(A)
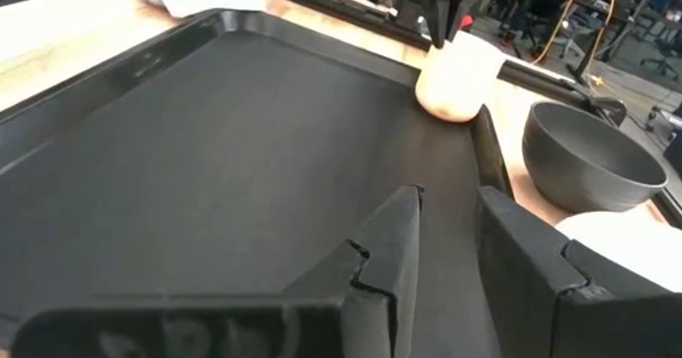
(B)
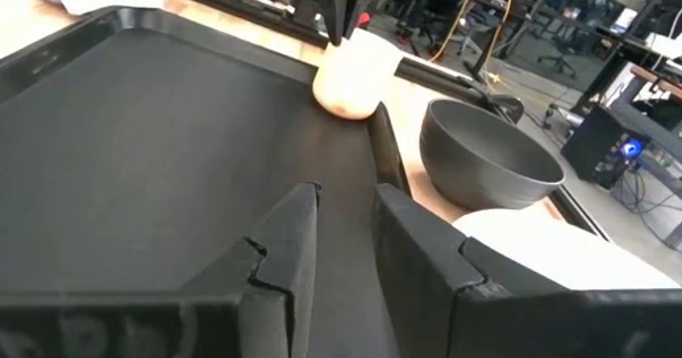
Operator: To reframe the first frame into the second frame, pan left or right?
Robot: right
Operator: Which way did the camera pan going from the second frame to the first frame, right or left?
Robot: left
